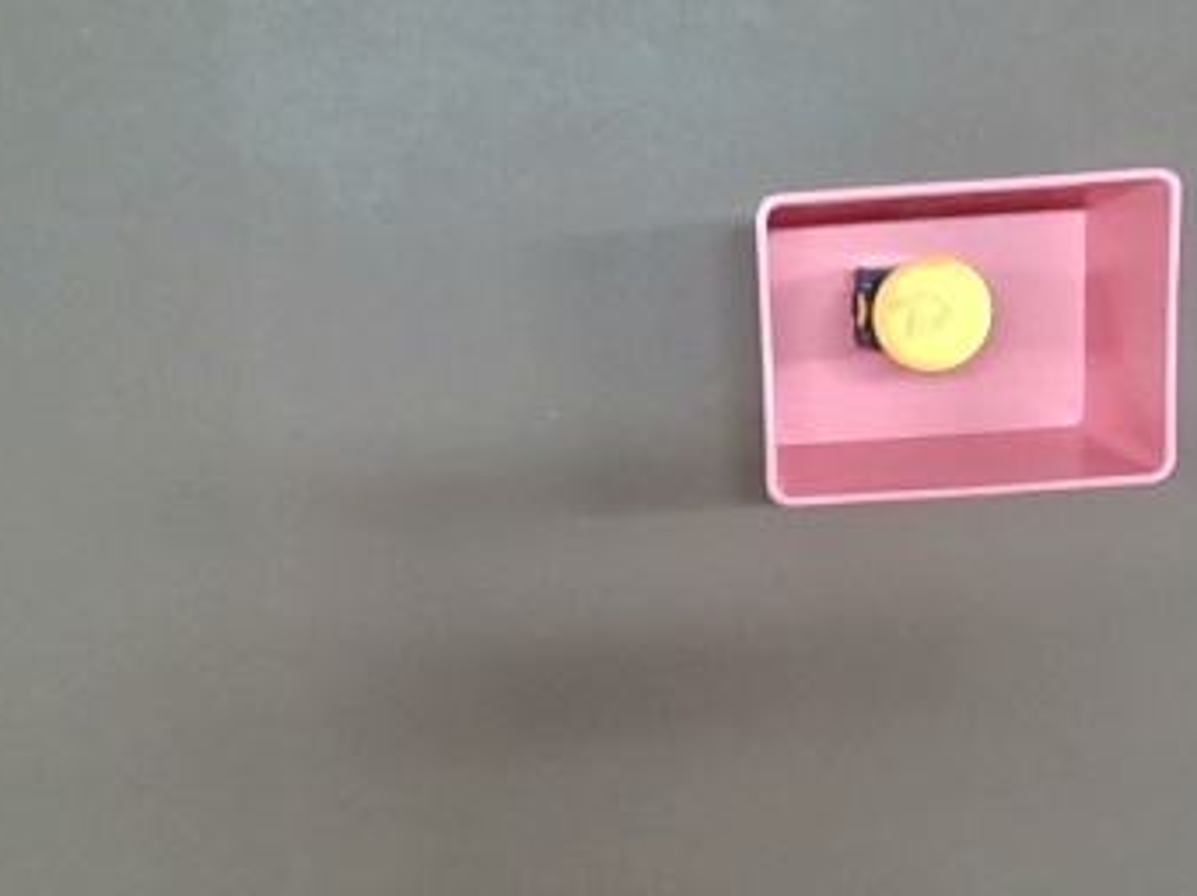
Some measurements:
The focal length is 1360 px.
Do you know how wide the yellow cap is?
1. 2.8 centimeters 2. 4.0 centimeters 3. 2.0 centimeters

2

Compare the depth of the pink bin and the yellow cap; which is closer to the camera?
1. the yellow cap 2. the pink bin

1

